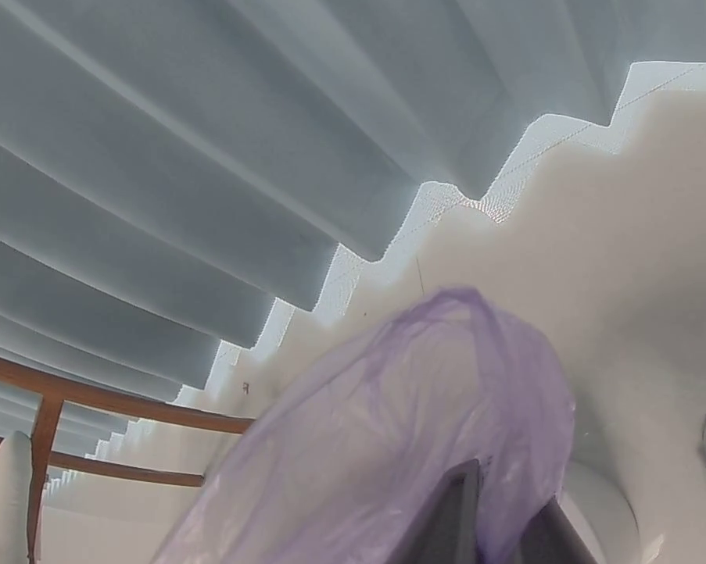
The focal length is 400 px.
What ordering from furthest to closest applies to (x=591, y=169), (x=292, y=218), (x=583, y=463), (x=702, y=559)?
(x=292, y=218) > (x=591, y=169) > (x=583, y=463) > (x=702, y=559)

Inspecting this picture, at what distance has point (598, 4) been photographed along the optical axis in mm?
346

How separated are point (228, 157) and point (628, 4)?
50.5 centimetres

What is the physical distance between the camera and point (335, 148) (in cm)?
54.1

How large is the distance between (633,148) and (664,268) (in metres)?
0.179

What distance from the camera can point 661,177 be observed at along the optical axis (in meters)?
0.379

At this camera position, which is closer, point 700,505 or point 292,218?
point 700,505

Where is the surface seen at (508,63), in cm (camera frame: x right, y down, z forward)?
(16.7, -25.7, 41.0)

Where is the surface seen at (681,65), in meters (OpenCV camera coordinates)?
(0.436, -0.312, 0.392)

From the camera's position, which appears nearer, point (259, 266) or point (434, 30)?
point (434, 30)

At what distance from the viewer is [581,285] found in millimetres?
410

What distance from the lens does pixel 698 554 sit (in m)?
0.227

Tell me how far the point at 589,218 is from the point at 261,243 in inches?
17.89

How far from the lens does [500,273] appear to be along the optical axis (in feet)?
1.614

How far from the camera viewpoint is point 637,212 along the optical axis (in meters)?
0.388

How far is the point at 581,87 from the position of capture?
17.92 inches

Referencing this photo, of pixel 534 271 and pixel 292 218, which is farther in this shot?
pixel 292 218

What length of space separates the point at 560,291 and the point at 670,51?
1.205ft

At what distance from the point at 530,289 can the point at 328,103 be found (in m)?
0.347

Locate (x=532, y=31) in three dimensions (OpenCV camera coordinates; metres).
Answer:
(0.196, -0.305, 0.402)

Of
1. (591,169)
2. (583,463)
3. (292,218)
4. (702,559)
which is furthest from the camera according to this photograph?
(292,218)

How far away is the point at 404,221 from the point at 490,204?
0.498 feet

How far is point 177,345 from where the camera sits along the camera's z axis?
0.819 meters
